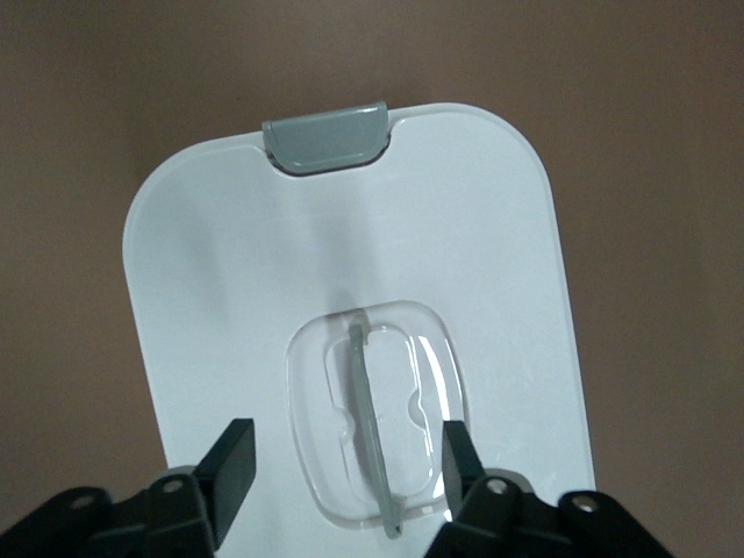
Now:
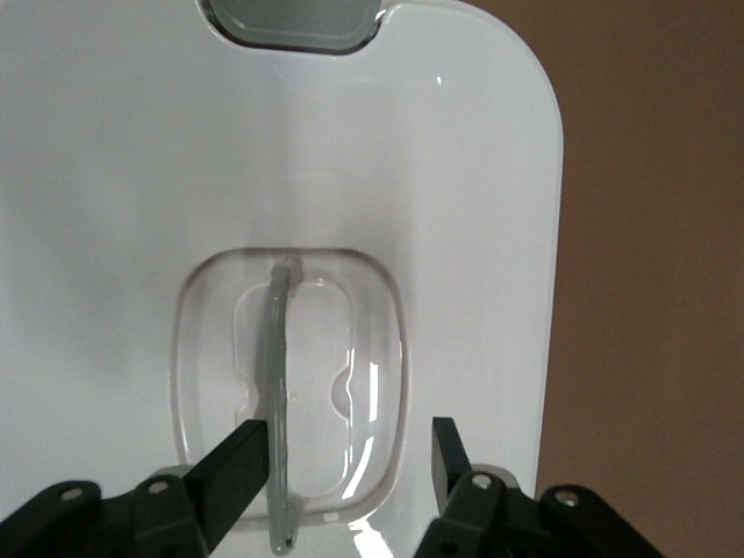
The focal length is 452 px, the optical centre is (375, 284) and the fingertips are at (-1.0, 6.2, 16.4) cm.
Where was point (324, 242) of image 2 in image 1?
[381, 299]
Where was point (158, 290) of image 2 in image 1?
[270, 357]
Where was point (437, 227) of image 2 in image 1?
[463, 270]
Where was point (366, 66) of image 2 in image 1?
[386, 168]
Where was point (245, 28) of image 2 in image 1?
[300, 164]
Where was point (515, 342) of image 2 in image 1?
[544, 346]
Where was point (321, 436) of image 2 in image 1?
[407, 446]
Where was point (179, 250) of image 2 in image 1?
[280, 326]
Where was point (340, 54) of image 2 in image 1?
[366, 164]
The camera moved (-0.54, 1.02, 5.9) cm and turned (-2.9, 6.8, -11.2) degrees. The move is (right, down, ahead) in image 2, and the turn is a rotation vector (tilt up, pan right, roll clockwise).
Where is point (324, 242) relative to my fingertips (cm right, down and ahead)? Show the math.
In image 1: (381, 299)
Lens distortion: small
Without the rotation = (381, 299) rotated by (2.9, -6.8, 11.2) degrees = (327, 272)
Parallax in y = 272 − 242 = 30 px
Pixels from centre = 272 − 284 = -12 px
Depth = (focal length × move down − pixels from centre × move ahead) ÷ parallax = (452 × 1.02 − (-12) × 5.9) ÷ 30 = (461.04 − (-70.8)) ÷ 30 = 531.84 ÷ 30 = 17.7 cm
Right of the camera = (x − centre x) × depth ÷ focal length = (324 − 375) × 17.7 ÷ 452 = -2.0 cm
Down from the camera = (y − centre y) × depth ÷ focal length = (242 − 284) × 17.7 ÷ 452 = -1.6 cm
Offset = (right, down, depth) − fingertips = (-2.0, -1.6, 17.7) − (-1.0, 6.2, 16.4) = (-1.0, -7.8, 1.3) cm
Between the fingers? no
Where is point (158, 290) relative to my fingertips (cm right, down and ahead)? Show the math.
In image 1: (270, 357)
Lens distortion: small
Without the rotation = (270, 357) rotated by (2.9, -6.8, 11.2) degrees = (202, 308)
Parallax in x = 202 − 158 = 44 px
Pixels from centre = 202 − 375 = -173 px
Depth = (focal length × move right − pixels from centre × move ahead) ÷ parallax = (452 × (-0.54) − (-173) × 5.9) ÷ 44 = (-244.08 − (-1020.7)) ÷ 44 = 776.62 ÷ 44 = 17.7 cm
Right of the camera = (x − centre x) × depth ÷ focal length = (158 − 375) × 17.7 ÷ 452 = -8.5 cm
Down from the camera = (y − centre y) × depth ÷ focal length = (290 − 284) × 17.7 ÷ 452 = 0.2 cm
Offset = (right, down, depth) − fingertips = (-8.5, 0.2, 17.7) − (-1.0, 6.2, 16.4) = (-7.5, -6.0, 1.3) cm
Between the fingers? no
